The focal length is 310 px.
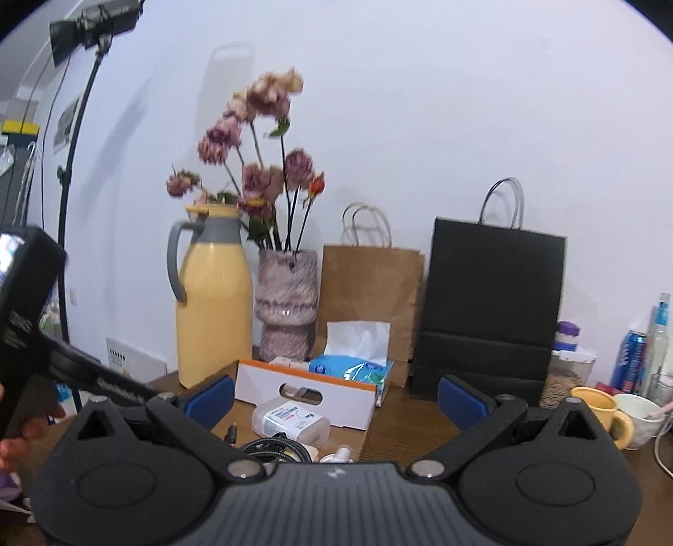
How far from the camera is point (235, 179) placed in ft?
2.49

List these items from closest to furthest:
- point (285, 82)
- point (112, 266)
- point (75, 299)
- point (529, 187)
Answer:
1. point (285, 82)
2. point (529, 187)
3. point (112, 266)
4. point (75, 299)

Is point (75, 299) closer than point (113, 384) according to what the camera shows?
No

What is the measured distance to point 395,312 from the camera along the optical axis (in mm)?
603

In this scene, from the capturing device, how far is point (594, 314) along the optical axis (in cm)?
52.2

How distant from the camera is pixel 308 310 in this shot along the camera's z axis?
0.65 meters

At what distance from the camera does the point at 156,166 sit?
87.0 cm

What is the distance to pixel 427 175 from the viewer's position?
607 millimetres

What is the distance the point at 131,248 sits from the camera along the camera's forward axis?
95.3 centimetres

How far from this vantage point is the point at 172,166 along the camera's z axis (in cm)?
84.5

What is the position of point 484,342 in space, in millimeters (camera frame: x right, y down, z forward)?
(260, 71, 507)

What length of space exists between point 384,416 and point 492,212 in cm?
45.9

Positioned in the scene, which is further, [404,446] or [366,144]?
[366,144]

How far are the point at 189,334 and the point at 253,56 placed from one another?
833mm

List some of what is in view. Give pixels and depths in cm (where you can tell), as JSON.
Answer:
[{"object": "brown paper bag", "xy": [370, 303], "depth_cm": 61.8}, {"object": "tissue pack", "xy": [353, 366], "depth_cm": 53.2}, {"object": "black paper bag", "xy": [492, 311], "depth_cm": 49.9}, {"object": "white bottle", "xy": [290, 420], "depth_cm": 36.8}, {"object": "yellow mug", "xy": [602, 410]}, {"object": "coiled black cable", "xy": [274, 450]}]

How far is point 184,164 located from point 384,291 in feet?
2.42

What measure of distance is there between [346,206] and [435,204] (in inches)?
7.66

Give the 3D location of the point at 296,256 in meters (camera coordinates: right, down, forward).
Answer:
(-0.079, -0.091, 0.607)
